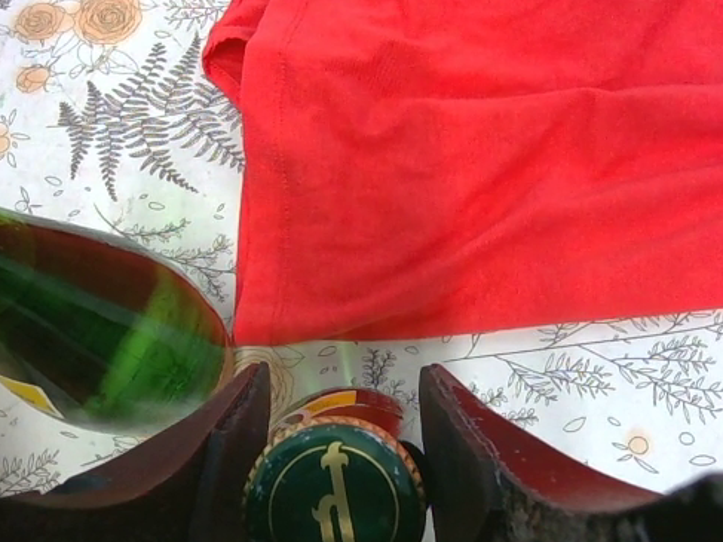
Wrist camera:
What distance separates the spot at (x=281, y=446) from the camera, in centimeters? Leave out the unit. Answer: 10.6
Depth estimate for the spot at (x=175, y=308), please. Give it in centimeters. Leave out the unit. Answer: 19.9
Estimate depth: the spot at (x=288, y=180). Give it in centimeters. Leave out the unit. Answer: 28.7
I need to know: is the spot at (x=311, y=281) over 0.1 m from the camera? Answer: Yes.
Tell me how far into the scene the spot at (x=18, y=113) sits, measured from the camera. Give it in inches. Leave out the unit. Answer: 12.8
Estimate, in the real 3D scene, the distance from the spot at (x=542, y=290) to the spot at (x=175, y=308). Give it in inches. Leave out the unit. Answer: 6.6
